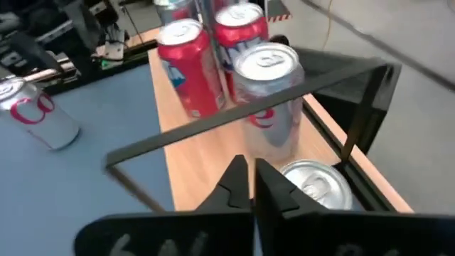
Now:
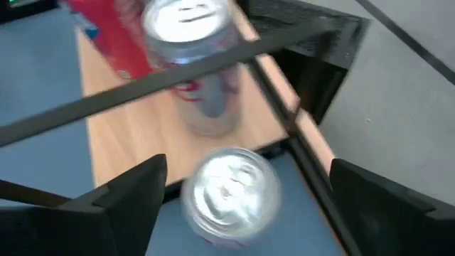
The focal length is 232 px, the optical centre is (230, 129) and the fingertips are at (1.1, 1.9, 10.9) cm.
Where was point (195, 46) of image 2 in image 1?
[273, 83]
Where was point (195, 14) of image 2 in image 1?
[272, 61]
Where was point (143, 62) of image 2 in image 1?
[212, 104]
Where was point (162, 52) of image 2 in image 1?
[249, 88]
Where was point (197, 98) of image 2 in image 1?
[269, 125]
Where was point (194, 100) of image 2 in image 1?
[266, 127]
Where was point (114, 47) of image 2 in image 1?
[193, 91]
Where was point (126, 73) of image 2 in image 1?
[197, 112]
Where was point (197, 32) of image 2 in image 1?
[275, 73]
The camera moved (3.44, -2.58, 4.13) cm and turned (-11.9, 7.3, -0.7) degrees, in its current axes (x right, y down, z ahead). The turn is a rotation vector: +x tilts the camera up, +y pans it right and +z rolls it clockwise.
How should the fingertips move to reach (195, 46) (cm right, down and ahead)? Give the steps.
Same point in image 1: (273, 83)
Lens distortion: small
Corrected for the turn = (273, 83) rotated by (11.9, -7.3, 0.7) degrees = (246, 32)
Disparity in x = 246 − 195 = 51 px
Pixels from centre = 246 − 230 = 16 px
Depth = (focal length × move right − pixels from centre × move ahead) ÷ disparity = (232 × 3.44 − 16 × 4.13) ÷ 51 = (798.08 − 66.08) ÷ 51 = 732 ÷ 51 = 14.4 cm
Right of the camera = (x − centre x) × depth ÷ focal length = (195 − 230) × 14.4 ÷ 232 = -2.2 cm
Down from the camera = (y − centre y) × depth ÷ focal length = (46 − 129) × 14.4 ÷ 232 = -5.2 cm
Offset = (right, down, depth) − fingertips = (-2.2, -5.2, 14.4) − (1.1, 1.9, 10.9) = (-3.3, -7.1, 3.5) cm
Between the fingers? no
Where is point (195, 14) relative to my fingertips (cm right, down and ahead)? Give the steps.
Same point in image 1: (272, 61)
Lens distortion: small
Corrected for the turn = (272, 61) rotated by (11.9, -7.3, 0.7) degrees = (245, 6)
Disparity in x = 245 − 195 = 50 px
Pixels from centre = 245 − 230 = 15 px
Depth = (focal length × move right − pixels from centre × move ahead) ÷ disparity = (232 × 3.44 − 15 × 4.13) ÷ 50 = (798.08 − 61.95) ÷ 50 = 736.13 ÷ 50 = 14.7 cm
Right of the camera = (x − centre x) × depth ÷ focal length = (195 − 230) × 14.7 ÷ 232 = -2.2 cm
Down from the camera = (y − centre y) × depth ÷ focal length = (14 − 129) × 14.7 ÷ 232 = -7.3 cm
Offset = (right, down, depth) − fingertips = (-2.2, -7.3, 14.7) − (1.1, 1.9, 10.9) = (-3.3, -9.2, 3.8) cm
Between the fingers? no
